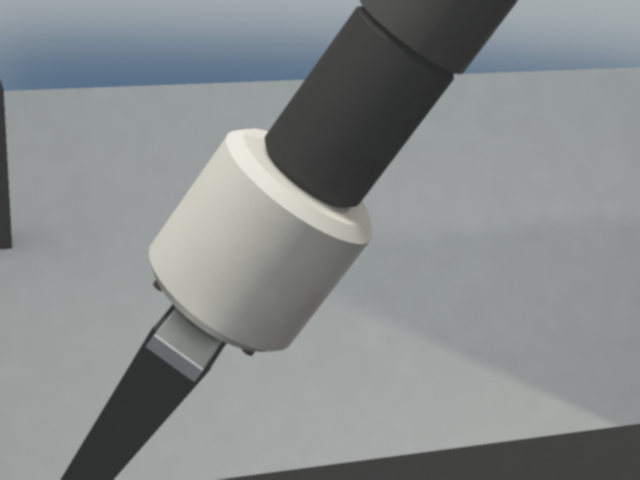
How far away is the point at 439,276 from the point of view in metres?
3.16

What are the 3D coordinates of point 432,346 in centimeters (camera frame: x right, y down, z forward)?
(25.2, 23.9, 278.3)

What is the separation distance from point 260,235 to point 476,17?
0.326ft

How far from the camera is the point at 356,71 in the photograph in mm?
404

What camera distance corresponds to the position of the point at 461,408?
8.269 ft

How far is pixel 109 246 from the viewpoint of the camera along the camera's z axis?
3266 millimetres

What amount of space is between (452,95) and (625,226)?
1472mm

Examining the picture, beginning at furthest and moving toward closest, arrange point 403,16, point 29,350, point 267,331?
point 29,350
point 267,331
point 403,16

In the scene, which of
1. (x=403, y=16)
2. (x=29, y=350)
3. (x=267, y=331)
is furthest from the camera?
(x=29, y=350)

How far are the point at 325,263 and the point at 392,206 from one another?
3.23 m

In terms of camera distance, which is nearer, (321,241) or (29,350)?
(321,241)

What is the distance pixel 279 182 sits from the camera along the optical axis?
411mm

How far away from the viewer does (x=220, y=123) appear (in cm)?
439.2

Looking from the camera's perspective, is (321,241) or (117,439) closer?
(321,241)

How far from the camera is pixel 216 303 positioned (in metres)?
0.42

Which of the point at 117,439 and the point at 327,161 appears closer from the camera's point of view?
the point at 327,161

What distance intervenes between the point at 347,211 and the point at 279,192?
0.03 metres

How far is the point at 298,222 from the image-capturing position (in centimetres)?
40.9

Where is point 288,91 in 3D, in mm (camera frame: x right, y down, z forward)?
(-123, -580, 4848)

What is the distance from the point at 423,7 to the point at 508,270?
112.85 inches

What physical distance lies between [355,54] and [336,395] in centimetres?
218.0

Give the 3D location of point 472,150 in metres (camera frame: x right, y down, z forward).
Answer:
(0.516, -0.303, 4.205)

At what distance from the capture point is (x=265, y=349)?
435 millimetres
